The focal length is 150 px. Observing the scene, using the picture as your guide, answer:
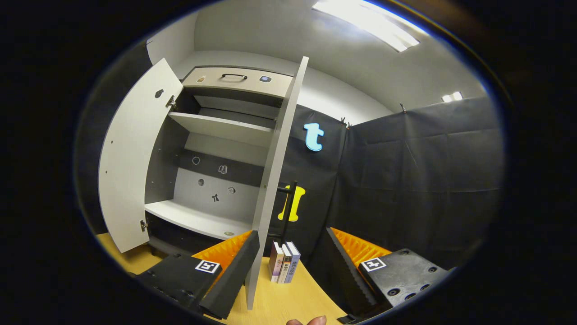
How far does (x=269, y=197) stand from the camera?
20.8cm

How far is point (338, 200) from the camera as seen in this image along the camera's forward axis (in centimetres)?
115.3

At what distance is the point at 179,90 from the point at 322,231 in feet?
4.877

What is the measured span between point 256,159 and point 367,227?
2.826ft

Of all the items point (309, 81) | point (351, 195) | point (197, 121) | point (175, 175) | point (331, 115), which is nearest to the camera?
point (197, 121)

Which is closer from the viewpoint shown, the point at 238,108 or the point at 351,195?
the point at 238,108

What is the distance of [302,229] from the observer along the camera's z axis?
3.676 ft

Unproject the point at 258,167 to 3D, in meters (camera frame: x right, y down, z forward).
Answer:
(-0.170, 0.010, 0.781)

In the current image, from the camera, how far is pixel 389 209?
2.279ft

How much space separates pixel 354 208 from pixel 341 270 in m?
1.033

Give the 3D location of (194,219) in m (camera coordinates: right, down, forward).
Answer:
(-0.417, 0.267, 0.499)

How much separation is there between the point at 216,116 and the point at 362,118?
2097mm

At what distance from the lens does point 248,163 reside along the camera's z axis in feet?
2.515

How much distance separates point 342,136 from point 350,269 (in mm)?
1489

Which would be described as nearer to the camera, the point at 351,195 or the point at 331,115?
the point at 351,195

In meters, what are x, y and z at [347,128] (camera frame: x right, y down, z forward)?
(0.624, -0.446, 1.422)

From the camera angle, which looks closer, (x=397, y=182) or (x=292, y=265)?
(x=292, y=265)

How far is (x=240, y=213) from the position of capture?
0.717 m

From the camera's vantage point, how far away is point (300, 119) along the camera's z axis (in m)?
1.259

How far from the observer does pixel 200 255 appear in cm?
7.4

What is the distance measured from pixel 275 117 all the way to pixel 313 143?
57.8 cm

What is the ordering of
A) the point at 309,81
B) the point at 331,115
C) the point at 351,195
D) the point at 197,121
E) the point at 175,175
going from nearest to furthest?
1. the point at 197,121
2. the point at 175,175
3. the point at 351,195
4. the point at 331,115
5. the point at 309,81

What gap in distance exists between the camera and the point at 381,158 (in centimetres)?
90.1
